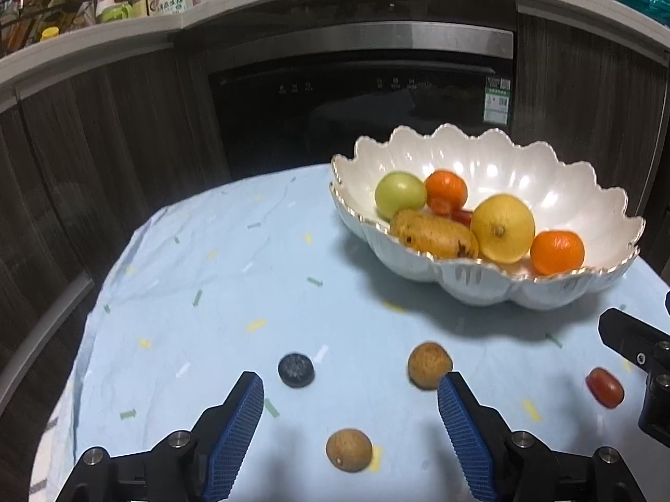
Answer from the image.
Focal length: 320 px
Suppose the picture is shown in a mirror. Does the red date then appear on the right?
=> No.
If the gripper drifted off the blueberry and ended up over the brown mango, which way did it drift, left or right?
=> Right.
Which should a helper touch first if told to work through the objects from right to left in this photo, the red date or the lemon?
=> The red date.
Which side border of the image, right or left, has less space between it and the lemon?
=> Right.
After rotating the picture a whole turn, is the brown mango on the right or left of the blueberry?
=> Right.
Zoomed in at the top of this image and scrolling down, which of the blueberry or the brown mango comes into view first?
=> The brown mango.
